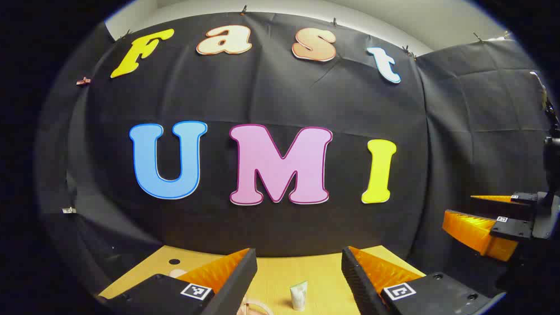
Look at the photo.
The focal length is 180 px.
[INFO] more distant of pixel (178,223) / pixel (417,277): pixel (178,223)
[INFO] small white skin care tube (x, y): (298,296)
